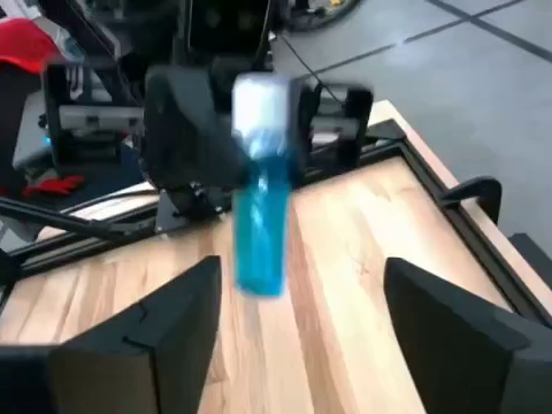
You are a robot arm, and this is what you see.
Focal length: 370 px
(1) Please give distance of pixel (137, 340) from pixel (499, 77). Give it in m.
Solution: Approximately 2.677 m.
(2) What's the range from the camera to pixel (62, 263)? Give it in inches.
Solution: About 26.2 in from the camera.
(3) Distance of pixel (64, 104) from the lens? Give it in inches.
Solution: Roughly 7.1 in from the viewpoint.
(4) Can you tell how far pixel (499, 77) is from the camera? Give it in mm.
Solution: 2230 mm, roughly.
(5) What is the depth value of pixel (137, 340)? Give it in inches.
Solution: Pixel (137, 340) sits about 2.4 in away.
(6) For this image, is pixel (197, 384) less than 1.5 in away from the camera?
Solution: Nope.
